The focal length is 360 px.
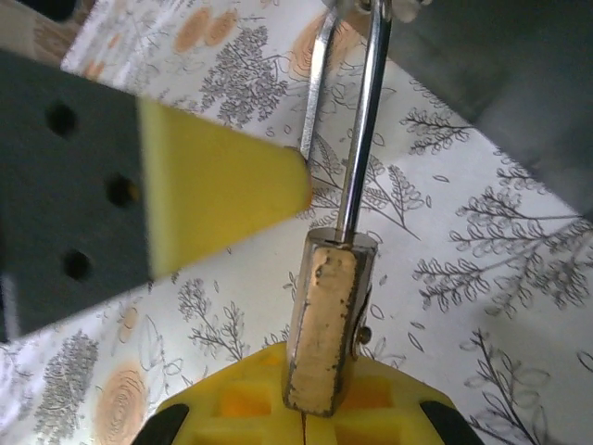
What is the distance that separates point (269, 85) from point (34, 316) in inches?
5.81

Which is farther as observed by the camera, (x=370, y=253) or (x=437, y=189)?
(x=437, y=189)

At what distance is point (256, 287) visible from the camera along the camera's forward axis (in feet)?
0.46

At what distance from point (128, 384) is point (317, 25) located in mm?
193

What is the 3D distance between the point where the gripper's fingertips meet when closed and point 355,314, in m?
0.04

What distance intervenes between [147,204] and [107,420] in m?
0.15

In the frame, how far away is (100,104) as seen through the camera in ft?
0.21

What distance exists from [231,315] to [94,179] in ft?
0.29

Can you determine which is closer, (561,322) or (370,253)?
(370,253)

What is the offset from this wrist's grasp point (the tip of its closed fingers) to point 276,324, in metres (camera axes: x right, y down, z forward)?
(-0.009, 0.001, 0.034)

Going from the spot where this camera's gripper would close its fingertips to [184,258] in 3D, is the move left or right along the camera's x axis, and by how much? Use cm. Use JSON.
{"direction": "left", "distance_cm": 2.3}

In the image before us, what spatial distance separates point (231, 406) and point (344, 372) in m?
0.03

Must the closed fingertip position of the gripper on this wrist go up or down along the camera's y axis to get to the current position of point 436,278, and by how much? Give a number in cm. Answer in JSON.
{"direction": "up", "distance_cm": 2.0}

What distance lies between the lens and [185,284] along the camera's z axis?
0.17 meters

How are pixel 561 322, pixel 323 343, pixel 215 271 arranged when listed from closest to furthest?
1. pixel 323 343
2. pixel 561 322
3. pixel 215 271

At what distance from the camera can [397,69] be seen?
0.446ft

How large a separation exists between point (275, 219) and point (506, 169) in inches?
2.63

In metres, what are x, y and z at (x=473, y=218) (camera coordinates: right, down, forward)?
(0.049, -0.001, 0.101)

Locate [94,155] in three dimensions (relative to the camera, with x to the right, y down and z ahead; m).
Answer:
(-0.037, -0.012, 0.065)

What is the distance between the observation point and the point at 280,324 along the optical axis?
0.13 m

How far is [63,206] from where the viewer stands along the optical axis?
0.07 meters

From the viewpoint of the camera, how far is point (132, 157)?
0.07 metres

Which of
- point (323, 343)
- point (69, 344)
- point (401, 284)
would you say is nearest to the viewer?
point (323, 343)

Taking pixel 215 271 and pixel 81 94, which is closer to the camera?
pixel 81 94

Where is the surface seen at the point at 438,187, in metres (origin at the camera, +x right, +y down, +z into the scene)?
(0.042, -0.011, 0.110)

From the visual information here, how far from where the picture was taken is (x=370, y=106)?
0.07 m

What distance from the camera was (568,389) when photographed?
7.7 centimetres
